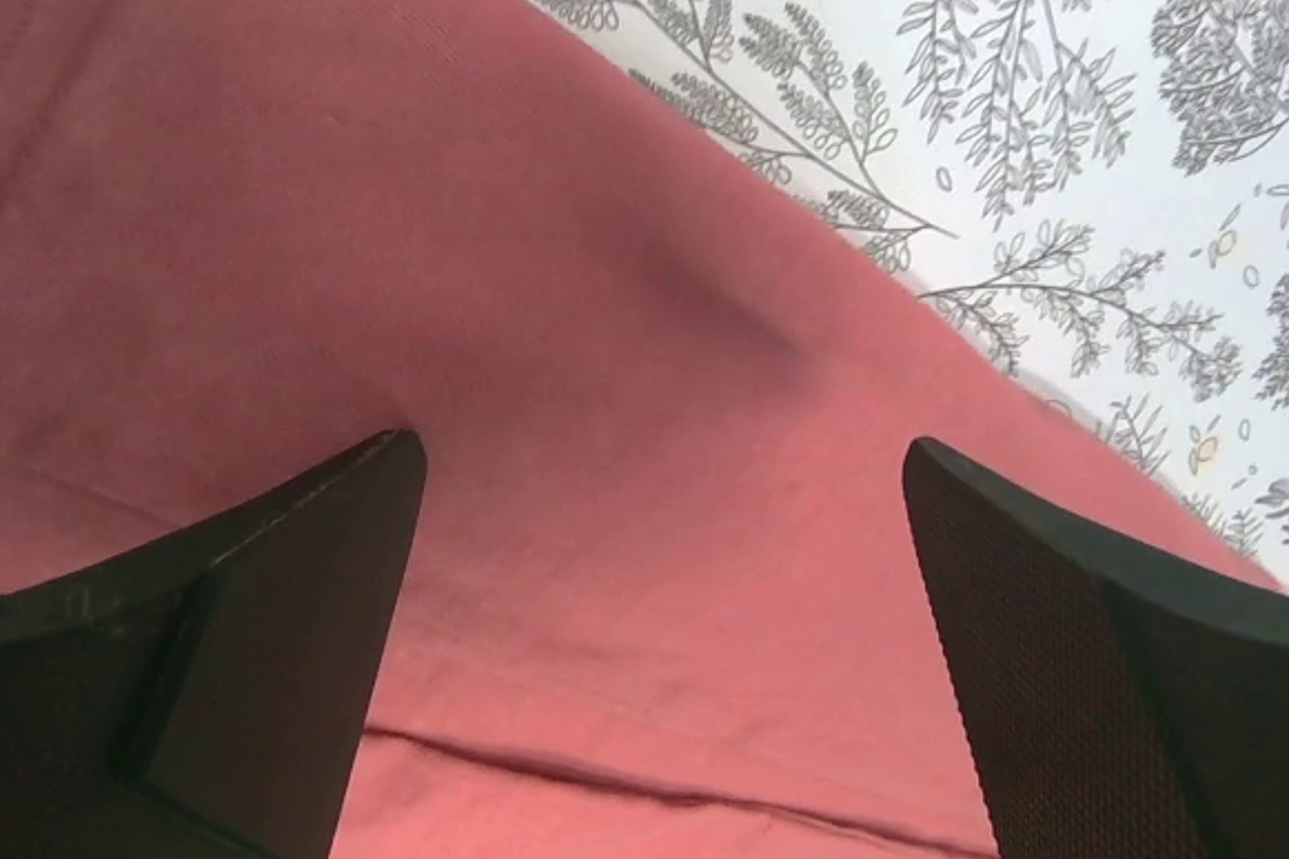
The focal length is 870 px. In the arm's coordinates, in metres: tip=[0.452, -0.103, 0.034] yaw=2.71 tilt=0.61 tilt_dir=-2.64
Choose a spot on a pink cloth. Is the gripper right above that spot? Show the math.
Pink cloth: pixel (309, 196)
Going straight down, the gripper lands at: (624, 414)
Gap right in the image ≈ -0.049 m
Gap up in the image ≈ 0.046 m
Image right, in the arm's axes = (cos(yaw), sin(yaw)) = (cos(2.71), sin(2.71)) = (-0.908, 0.418)
Image up, in the arm's axes = (-sin(yaw), cos(yaw)) = (-0.418, -0.908)
Move = gap right * image right + gap up * image up = -0.049 * (-0.908, 0.418) + 0.046 * (-0.418, -0.908) = (0.025, -0.062) m
New position = tip + move = (0.452, -0.103) + (0.025, -0.062) = (0.477, -0.165) m
Length of the move = sqrt(0.025^2 + (-0.062)^2) = 0.067 m
Lined up (within 0.02 m)? 0.067 >= 0.02, so no
